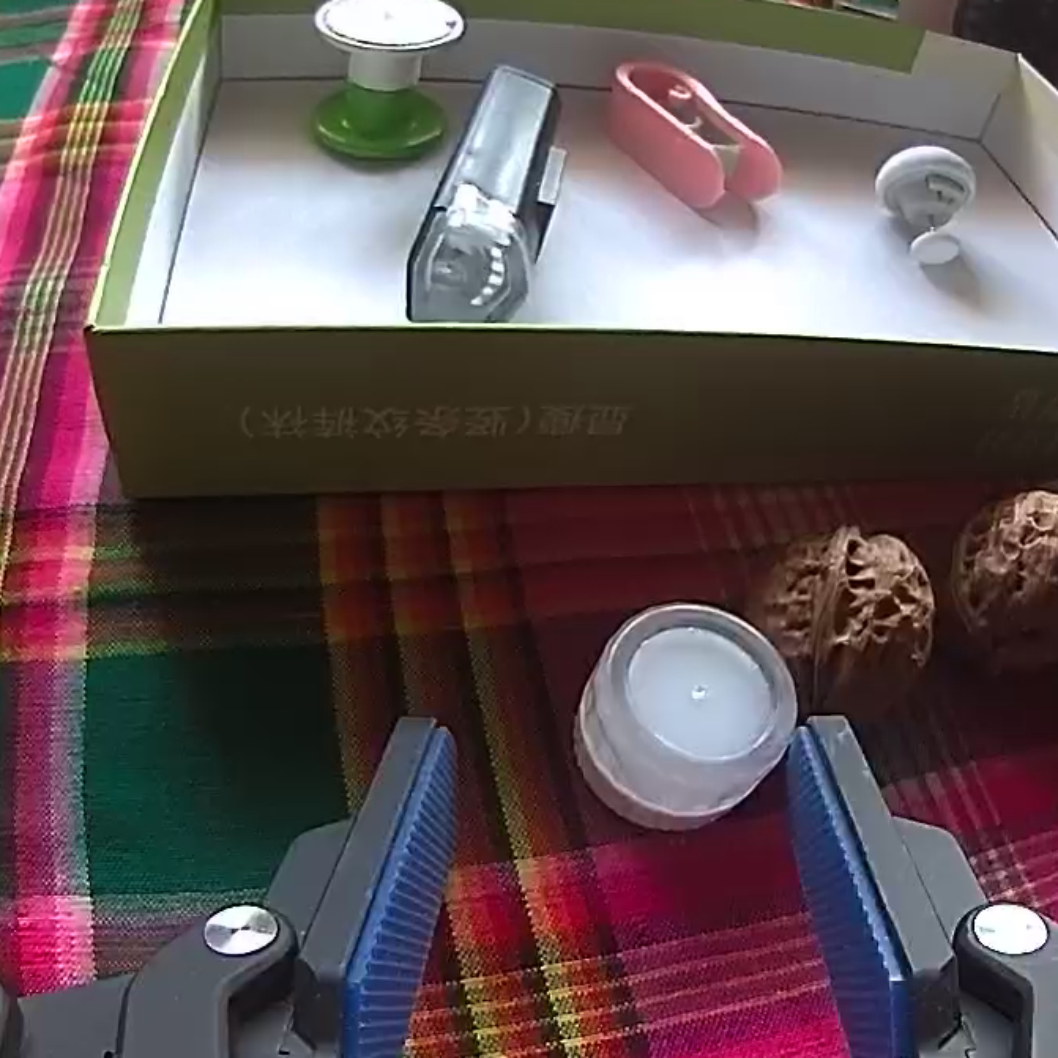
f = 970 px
> Does the small white jar come in narrower than 0.02 m?
No
> Seen in the photo, is the small white knob positioned left or right of the green spool?
Right
> When the pink clip is moved to the box at x=688, y=402, is the motion up or down in the image?
Down
> The green spool stays where it is. Does the small white jar need to be moved left or right to reach it?
Left
> Does the box at x=688, y=402 have to shift right or left so it's in the horizontal middle of the photo?
Left
> Is the small white jar closer to the camera than the pink clip? Answer closer if so, farther if not.
Closer
> one word, left or right: which side of the green spool is the pink clip on in the picture?
Right
